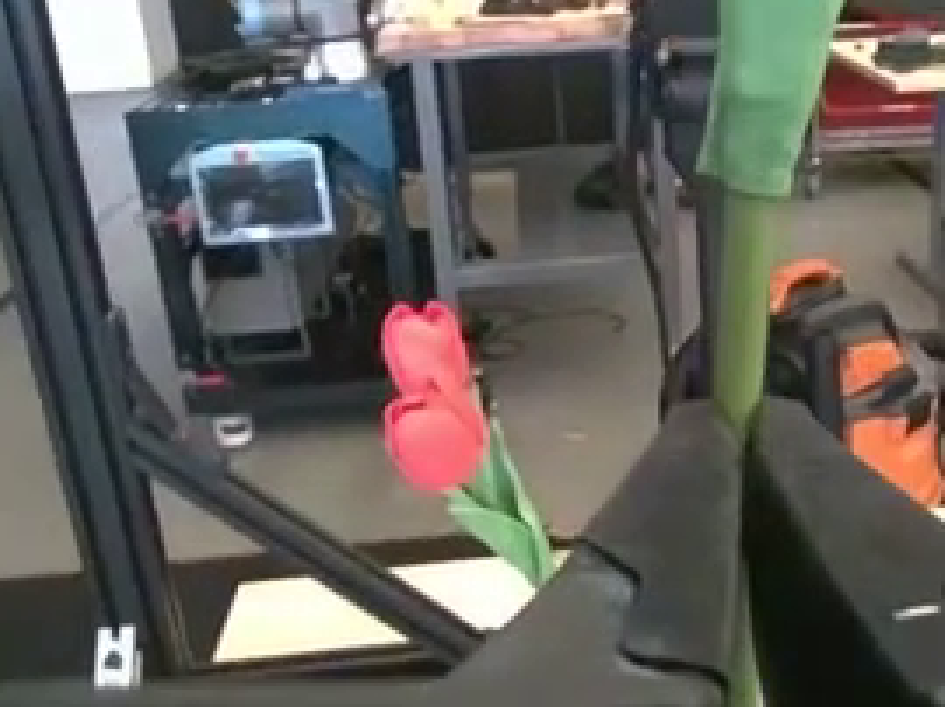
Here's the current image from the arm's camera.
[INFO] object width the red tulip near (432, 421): 0.037 m
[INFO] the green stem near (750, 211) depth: 0.103 m
